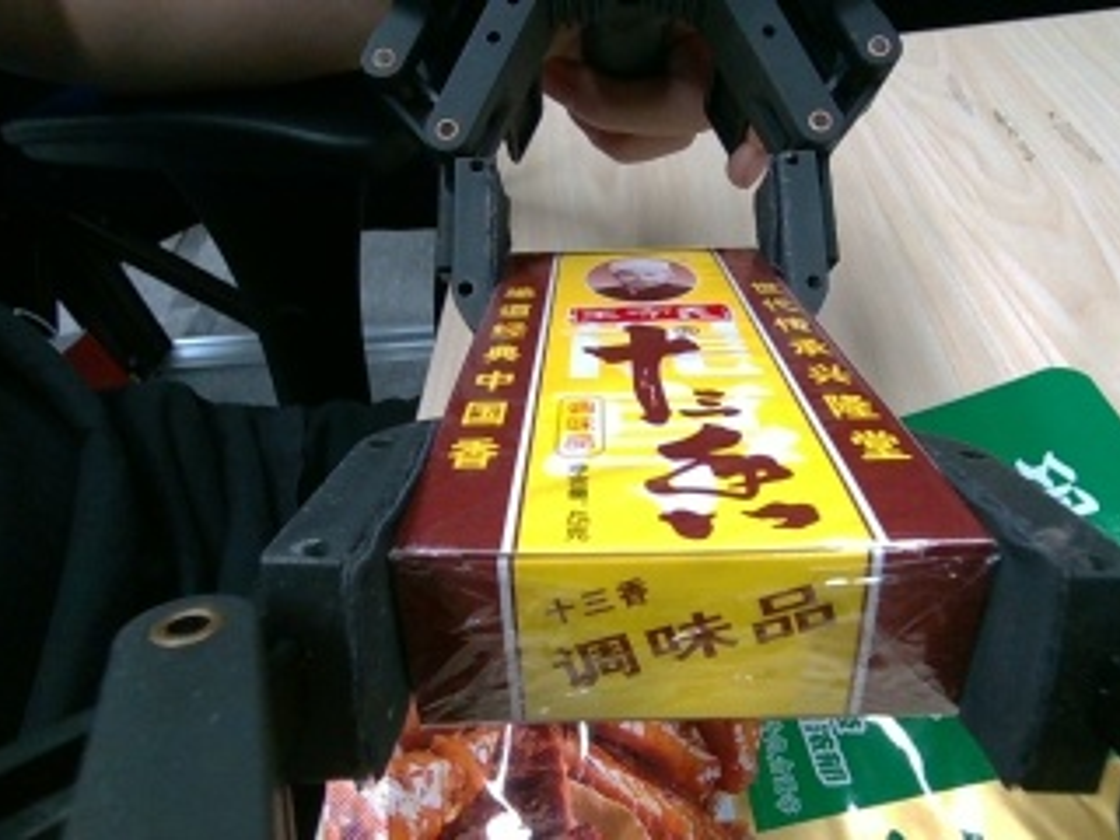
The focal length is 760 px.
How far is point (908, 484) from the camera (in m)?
0.083
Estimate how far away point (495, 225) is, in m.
0.162
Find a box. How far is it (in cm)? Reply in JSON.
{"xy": [698, 551], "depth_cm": 7.5}
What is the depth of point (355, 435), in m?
0.369
